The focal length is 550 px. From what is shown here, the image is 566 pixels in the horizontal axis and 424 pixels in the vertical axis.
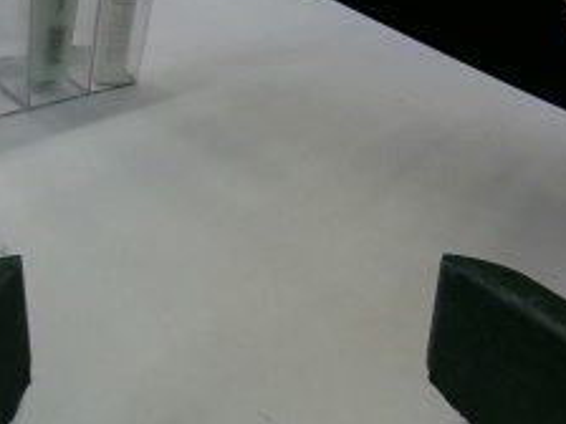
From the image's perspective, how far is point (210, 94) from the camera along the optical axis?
0.364 meters

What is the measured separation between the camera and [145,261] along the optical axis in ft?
0.739

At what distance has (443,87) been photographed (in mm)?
509

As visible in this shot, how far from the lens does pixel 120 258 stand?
0.726 feet

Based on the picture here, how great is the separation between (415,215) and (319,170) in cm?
5.9

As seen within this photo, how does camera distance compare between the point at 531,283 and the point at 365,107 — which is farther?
the point at 365,107

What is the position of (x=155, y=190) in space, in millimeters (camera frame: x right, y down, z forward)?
(-63, -11, 265)

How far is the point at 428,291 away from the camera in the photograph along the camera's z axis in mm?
273

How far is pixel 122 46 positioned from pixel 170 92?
0.153 feet

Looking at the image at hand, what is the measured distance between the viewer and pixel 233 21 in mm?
489

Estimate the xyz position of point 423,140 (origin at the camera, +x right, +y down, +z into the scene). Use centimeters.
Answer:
(9.5, -4.9, 40.8)

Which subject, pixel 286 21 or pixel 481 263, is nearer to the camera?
pixel 481 263

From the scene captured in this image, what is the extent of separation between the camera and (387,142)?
389 millimetres

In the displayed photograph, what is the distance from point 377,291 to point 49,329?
0.147 metres

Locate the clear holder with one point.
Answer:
(18, 74)

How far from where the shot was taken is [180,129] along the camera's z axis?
1.043 feet

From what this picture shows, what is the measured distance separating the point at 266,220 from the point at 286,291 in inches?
1.88

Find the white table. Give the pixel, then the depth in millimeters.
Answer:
(258,198), 288 millimeters

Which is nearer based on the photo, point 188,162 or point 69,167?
point 69,167
